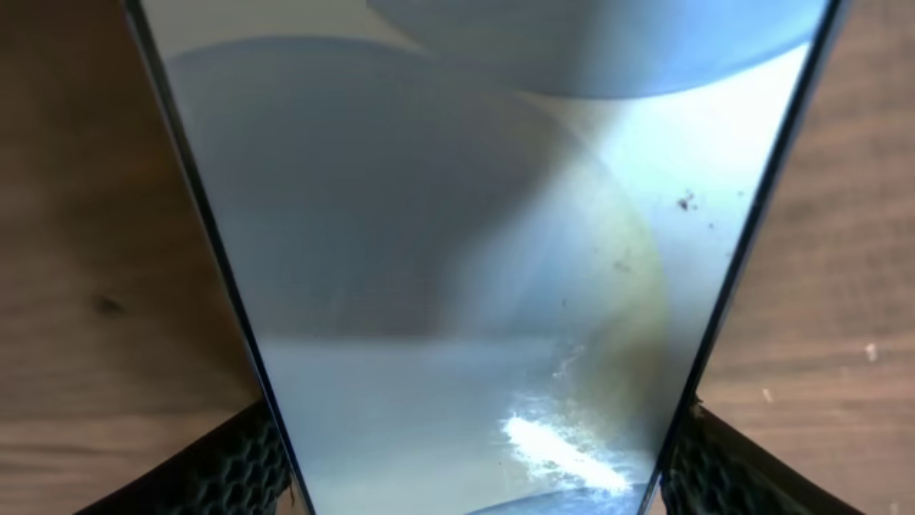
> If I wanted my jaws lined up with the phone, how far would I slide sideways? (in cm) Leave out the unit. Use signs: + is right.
0.4
